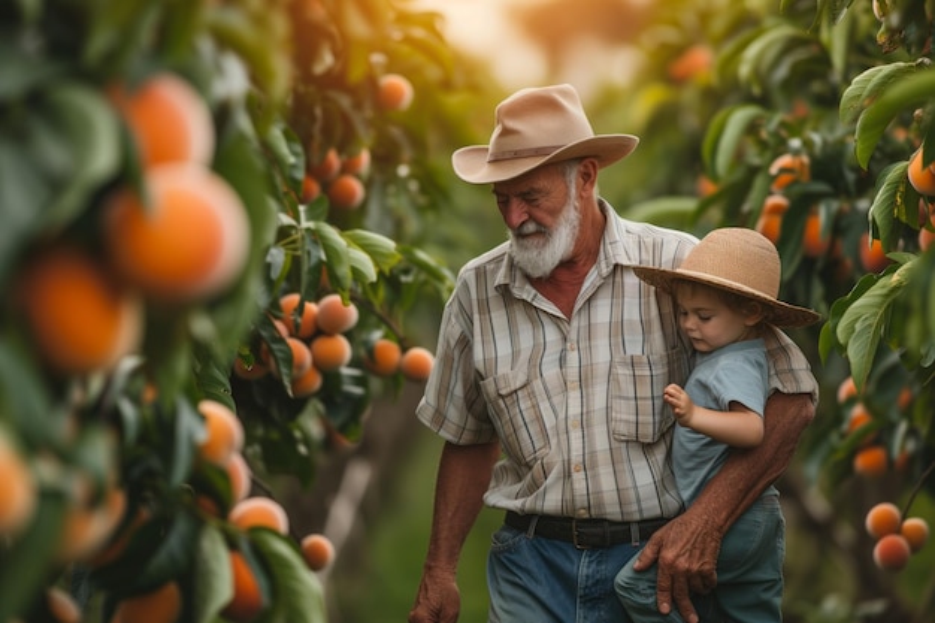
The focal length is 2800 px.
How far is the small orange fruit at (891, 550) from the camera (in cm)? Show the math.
Opposite edges: (873, 552), (911, 552)
Actual span ≈ 11.1 cm
Span in pixels = 911 - 873 = 38 px
Distance from the camera = focal length * actual span / span in pixels = 2800 * 11.1 / 38 = 817.9 cm
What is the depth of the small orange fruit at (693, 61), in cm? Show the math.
Opposite edges: (669, 65), (713, 65)
Actual span ≈ 20.1 cm
Span in pixels = 713 - 669 = 44 px
Distance from the camera = focal length * actual span / span in pixels = 2800 * 20.1 / 44 = 1279.1 cm
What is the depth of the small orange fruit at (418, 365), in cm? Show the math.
Opposite edges: (399, 363), (434, 363)
Actual span ≈ 9.8 cm
Span in pixels = 434 - 399 = 35 px
Distance from the camera = focal length * actual span / span in pixels = 2800 * 9.8 / 35 = 784.0 cm
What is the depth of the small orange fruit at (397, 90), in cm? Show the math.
Opposite edges: (396, 73), (396, 111)
Actual span ≈ 11.5 cm
Span in pixels = 111 - 73 = 38 px
Distance from the camera = focal length * actual span / span in pixels = 2800 * 11.5 / 38 = 847.4 cm
